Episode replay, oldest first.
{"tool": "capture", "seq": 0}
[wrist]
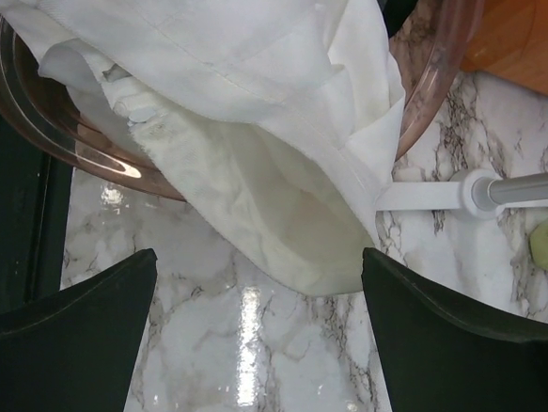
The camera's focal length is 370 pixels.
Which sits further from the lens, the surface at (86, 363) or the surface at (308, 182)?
The surface at (308, 182).

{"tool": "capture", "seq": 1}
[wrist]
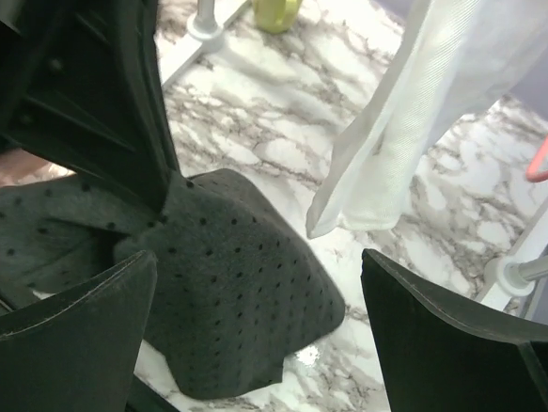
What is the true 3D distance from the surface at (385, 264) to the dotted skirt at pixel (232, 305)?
0.171 metres.

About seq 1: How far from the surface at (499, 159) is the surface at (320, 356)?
0.435 metres.

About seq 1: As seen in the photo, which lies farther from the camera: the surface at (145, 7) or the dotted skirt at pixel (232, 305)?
The dotted skirt at pixel (232, 305).

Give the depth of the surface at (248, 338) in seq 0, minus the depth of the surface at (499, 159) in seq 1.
-0.240 metres.

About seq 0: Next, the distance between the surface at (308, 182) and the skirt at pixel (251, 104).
0.043 metres.

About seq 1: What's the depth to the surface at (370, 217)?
0.203 metres.

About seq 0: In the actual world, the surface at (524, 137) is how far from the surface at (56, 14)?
0.484 metres.

